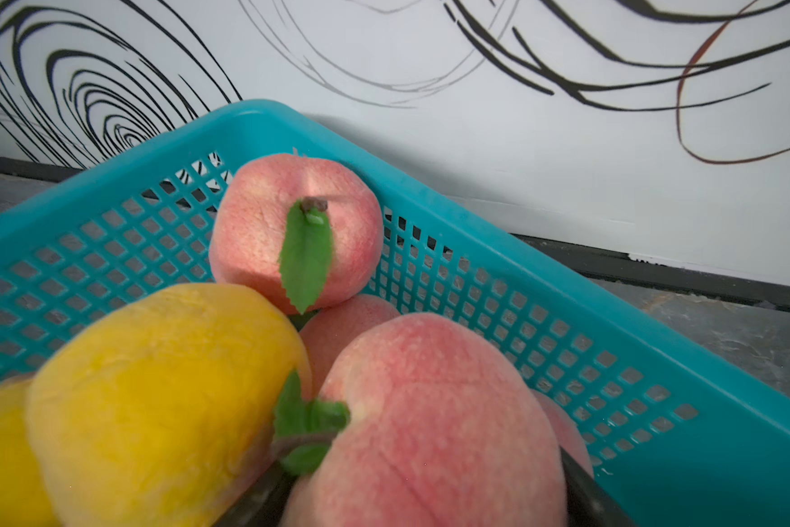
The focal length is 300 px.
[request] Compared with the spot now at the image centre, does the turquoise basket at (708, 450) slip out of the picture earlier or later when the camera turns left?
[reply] earlier
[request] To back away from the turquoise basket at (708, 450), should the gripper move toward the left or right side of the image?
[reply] left
